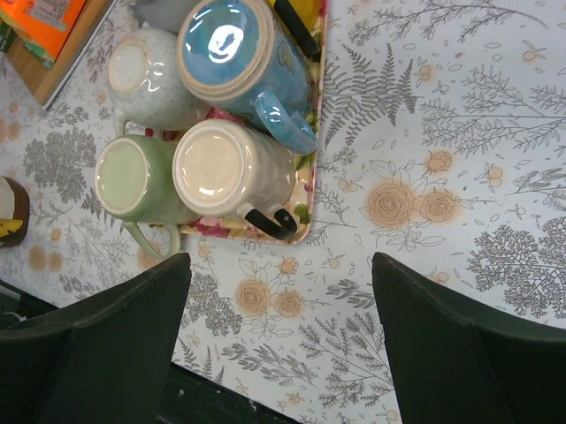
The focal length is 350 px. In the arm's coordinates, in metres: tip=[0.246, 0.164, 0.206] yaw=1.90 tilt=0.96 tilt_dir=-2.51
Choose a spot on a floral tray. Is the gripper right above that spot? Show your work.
Floral tray: at (236, 229)
Spot straight below the gripper: (363, 241)
Error right in the picture ≈ -0.135 m
Error up in the picture ≈ 0.012 m
Picture right, in the arm's axes = (cos(yaw), sin(yaw)) = (cos(1.90), sin(1.90)) = (-0.323, 0.946)
Picture up, in the arm's axes = (-sin(yaw), cos(yaw)) = (-0.946, -0.323)
Move = error right × picture right + error up × picture up = -0.135 × (-0.323, 0.946) + 0.012 × (-0.946, -0.323) = (0.032, -0.132) m
New position = tip + move = (0.246, 0.164) + (0.032, -0.132) = (0.278, 0.032) m
Distance to move = √(0.032² + (-0.132)²) = 0.136 m
Lined up (within 0.02 m)? 0.136 ≥ 0.02, so no
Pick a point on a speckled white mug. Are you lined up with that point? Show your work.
Speckled white mug: at (150, 96)
Spot straight below the gripper: (363, 241)
Error right in the picture ≈ -0.178 m
Error up in the picture ≈ 0.136 m
Picture right, in the arm's axes = (cos(yaw), sin(yaw)) = (cos(1.90), sin(1.90)) = (-0.323, 0.946)
Picture up, in the arm's axes = (-sin(yaw), cos(yaw)) = (-0.946, -0.323)
Move = error right × picture right + error up × picture up = -0.178 × (-0.323, 0.946) + 0.136 × (-0.946, -0.323) = (-0.071, -0.212) m
New position = tip + move = (0.246, 0.164) + (-0.071, -0.212) = (0.175, -0.048) m
Distance to move = √((-0.071)² + (-0.212)²) = 0.224 m
Lined up (within 0.02 m)? 0.224 ≥ 0.02, so no
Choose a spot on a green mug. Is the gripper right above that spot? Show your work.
Green mug: at (134, 187)
Spot straight below the gripper: (363, 241)
Error right in the picture ≈ -0.186 m
Error up in the picture ≈ 0.050 m
Picture right, in the arm's axes = (cos(yaw), sin(yaw)) = (cos(1.90), sin(1.90)) = (-0.323, 0.946)
Picture up, in the arm's axes = (-sin(yaw), cos(yaw)) = (-0.946, -0.323)
Move = error right × picture right + error up × picture up = -0.186 × (-0.323, 0.946) + 0.050 × (-0.946, -0.323) = (0.013, -0.192) m
New position = tip + move = (0.246, 0.164) + (0.013, -0.192) = (0.259, -0.028) m
Distance to move = √(0.013² + (-0.192)²) = 0.192 m
Lined up (within 0.02 m)? 0.192 ≥ 0.02, so no
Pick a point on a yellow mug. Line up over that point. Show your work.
Yellow mug: at (309, 15)
Spot straight below the gripper: (363, 241)
Error right in the picture ≈ -0.044 m
Error up in the picture ≈ 0.217 m
Picture right, in the arm's axes = (cos(yaw), sin(yaw)) = (cos(1.90), sin(1.90)) = (-0.323, 0.946)
Picture up, in the arm's axes = (-sin(yaw), cos(yaw)) = (-0.946, -0.323)
Move = error right × picture right + error up × picture up = -0.044 × (-0.323, 0.946) + 0.217 × (-0.946, -0.323) = (-0.191, -0.112) m
New position = tip + move = (0.246, 0.164) + (-0.191, -0.112) = (0.055, 0.052) m
Distance to move = √((-0.191)² + (-0.112)²) = 0.221 m
Lined up to begin with (within 0.02 m)? 0.221 ≥ 0.02, so no
